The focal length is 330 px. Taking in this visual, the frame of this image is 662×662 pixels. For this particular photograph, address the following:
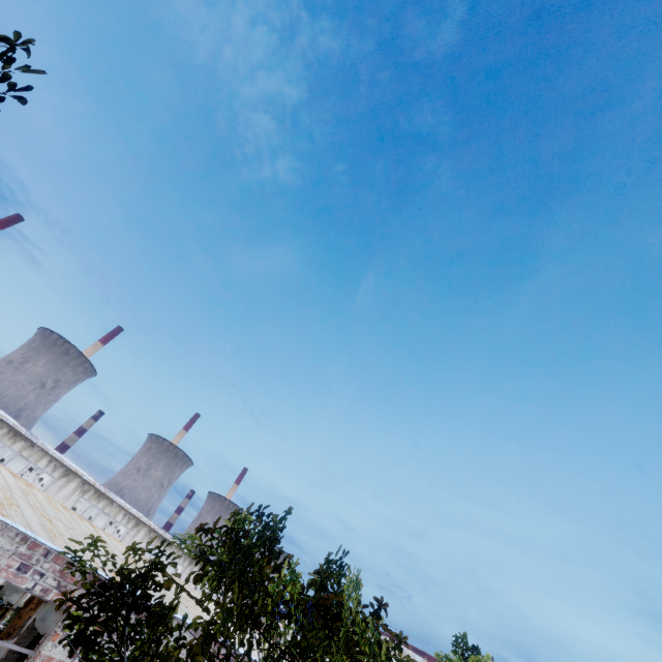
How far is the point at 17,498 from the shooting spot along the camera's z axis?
8.57 m

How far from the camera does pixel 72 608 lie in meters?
7.45

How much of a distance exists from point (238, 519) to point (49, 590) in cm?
427

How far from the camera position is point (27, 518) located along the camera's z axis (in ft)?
25.0

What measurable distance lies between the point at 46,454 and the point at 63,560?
76.2ft

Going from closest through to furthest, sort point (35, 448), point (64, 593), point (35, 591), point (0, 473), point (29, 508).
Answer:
point (64, 593) < point (35, 591) < point (29, 508) < point (0, 473) < point (35, 448)

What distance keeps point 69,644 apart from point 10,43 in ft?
21.5

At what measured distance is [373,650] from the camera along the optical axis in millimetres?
5281

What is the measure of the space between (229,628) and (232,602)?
1.38 feet

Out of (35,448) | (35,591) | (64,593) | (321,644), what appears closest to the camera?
(321,644)

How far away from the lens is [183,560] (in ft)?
108

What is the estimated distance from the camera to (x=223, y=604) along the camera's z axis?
5.18 metres

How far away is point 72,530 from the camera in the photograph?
382 inches

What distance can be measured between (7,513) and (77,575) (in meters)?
2.09

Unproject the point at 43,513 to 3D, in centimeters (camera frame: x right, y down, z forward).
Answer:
(-787, 500, 907)

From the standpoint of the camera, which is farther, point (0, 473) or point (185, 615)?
point (0, 473)

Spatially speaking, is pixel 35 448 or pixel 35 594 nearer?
pixel 35 594

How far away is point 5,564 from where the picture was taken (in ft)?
21.6

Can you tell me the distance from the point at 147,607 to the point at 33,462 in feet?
90.2

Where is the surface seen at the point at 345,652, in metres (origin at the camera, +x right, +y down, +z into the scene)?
(0.24, 5.14, 5.29)

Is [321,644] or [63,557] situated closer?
[321,644]

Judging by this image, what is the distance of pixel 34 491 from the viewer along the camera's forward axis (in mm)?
10711

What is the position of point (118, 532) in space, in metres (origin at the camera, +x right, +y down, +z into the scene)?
(-27.37, 25.91, 42.62)
